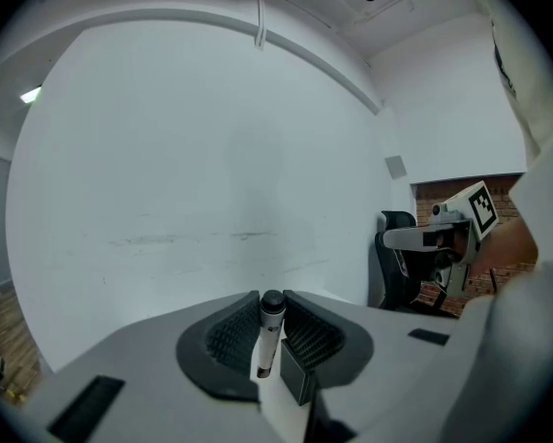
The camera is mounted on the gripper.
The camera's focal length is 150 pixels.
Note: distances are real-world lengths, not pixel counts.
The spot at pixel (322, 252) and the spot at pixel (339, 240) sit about 0.134 m from each other.
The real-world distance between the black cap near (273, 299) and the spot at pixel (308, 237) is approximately 0.500 m.
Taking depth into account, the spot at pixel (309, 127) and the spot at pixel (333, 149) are 0.176 m apart.
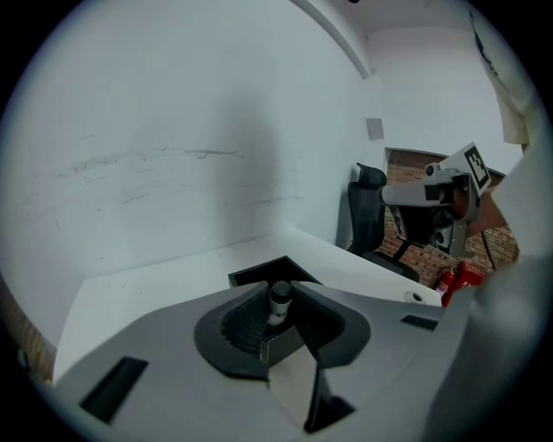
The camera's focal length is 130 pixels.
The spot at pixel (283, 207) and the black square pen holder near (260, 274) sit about 0.376 m from each other.
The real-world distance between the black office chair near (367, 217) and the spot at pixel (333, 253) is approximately 0.661 m.
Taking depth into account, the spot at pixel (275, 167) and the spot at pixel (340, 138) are 0.538 m apart.
